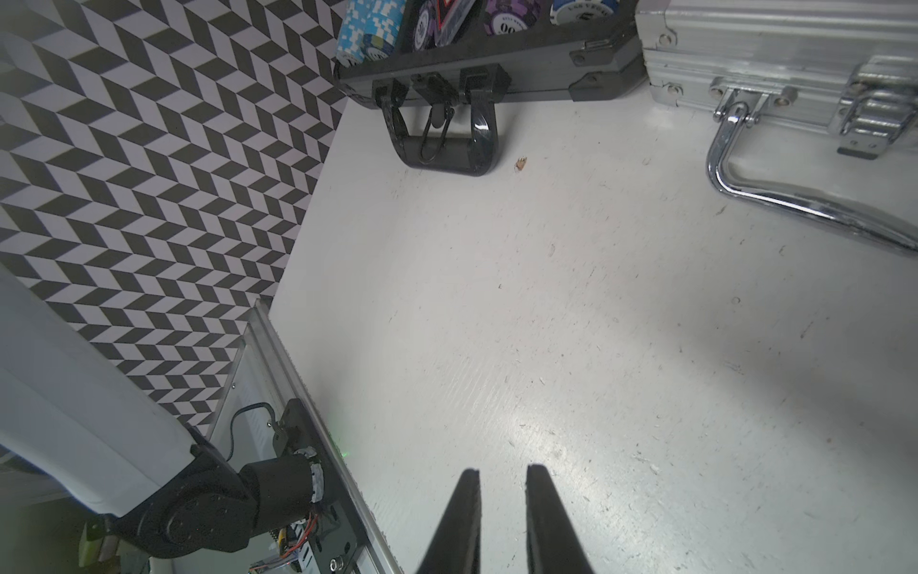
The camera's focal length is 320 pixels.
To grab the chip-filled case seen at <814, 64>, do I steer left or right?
right
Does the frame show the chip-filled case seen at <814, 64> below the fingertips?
no
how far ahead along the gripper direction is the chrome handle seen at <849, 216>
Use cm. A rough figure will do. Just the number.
8
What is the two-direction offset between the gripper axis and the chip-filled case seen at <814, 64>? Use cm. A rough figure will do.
right 13, up 11
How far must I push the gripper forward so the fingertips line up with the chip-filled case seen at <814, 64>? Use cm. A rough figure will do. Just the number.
9
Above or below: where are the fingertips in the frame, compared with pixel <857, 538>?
above
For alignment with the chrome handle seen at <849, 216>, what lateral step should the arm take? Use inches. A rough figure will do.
right 6
